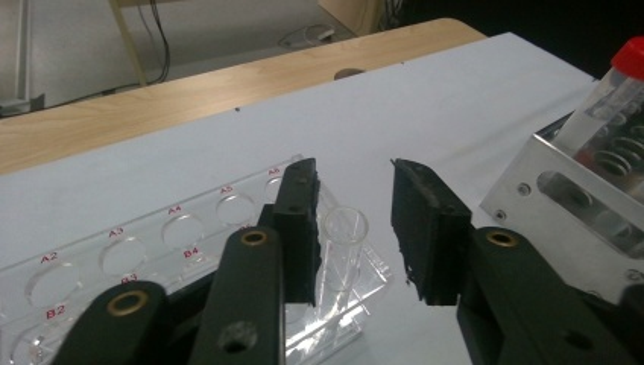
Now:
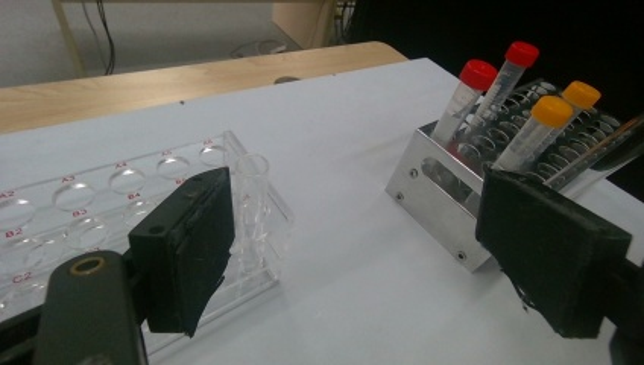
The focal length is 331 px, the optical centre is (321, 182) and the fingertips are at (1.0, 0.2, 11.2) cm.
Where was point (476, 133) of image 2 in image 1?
[615, 134]
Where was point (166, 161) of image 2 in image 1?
[226, 199]
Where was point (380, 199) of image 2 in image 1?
[475, 218]
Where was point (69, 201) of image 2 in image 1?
[118, 262]
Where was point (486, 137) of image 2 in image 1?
[634, 141]
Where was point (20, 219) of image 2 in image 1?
[63, 291]
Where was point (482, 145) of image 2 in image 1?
[628, 152]
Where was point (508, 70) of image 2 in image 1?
out of view
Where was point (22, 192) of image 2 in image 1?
[66, 252]
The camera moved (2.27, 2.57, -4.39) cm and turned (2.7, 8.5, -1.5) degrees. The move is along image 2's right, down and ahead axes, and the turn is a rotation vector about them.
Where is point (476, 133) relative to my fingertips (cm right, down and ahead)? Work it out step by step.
Same point in image 1: (615, 134)
Lens distortion: small
With the camera's turn undone = (615, 134) rotated by (-2.7, -8.5, 1.5) degrees = (537, 160)
Disparity in x = 537 − 476 = 61 px
Pixels from centre = 537 − 321 = 216 px
Depth = (focal length × move right − pixels from centre × move ahead) ÷ disparity = (331 × 2.27 − 216 × (-4.39)) ÷ 61 = (751.37 − (-948.24)) ÷ 61 = 1699.61 ÷ 61 = 27.9 cm
Right of the camera = (x − centre x) × depth ÷ focal length = (476 − 321) × 27.9 ÷ 331 = 13.1 cm
Down from the camera = (y − centre y) × depth ÷ focal length = (133 − 182) × 27.9 ÷ 331 = -4.1 cm
Offset = (right, down, depth) − fingertips = (13.1, -4.1, 27.9) − (1.0, 0.2, 11.2) = (12.1, -4.3, 16.7) cm
Between the fingers? no
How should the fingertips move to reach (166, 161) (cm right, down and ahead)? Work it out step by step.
Same point in image 1: (226, 199)
Lens distortion: small
With the camera's turn undone = (226, 199) rotated by (-2.7, -8.5, 1.5) degrees = (169, 213)
Disparity in y = 213 − 161 = 52 px
Pixels from centre = 213 − 182 = 31 px
Depth = (focal length × move down − pixels from centre × move ahead) ÷ disparity = (331 × 2.57 − 31 × (-4.39)) ÷ 52 = (850.67 − (-136.09)) ÷ 52 = 986.76 ÷ 52 = 19.0 cm
Right of the camera = (x − centre x) × depth ÷ focal length = (166 − 321) × 19.0 ÷ 331 = -8.9 cm
Down from the camera = (y − centre y) × depth ÷ focal length = (161 − 182) × 19.0 ÷ 331 = -1.2 cm
Offset = (right, down, depth) − fingertips = (-8.9, -1.2, 19.0) − (1.0, 0.2, 11.2) = (-9.9, -1.4, 7.8) cm
Between the fingers? no
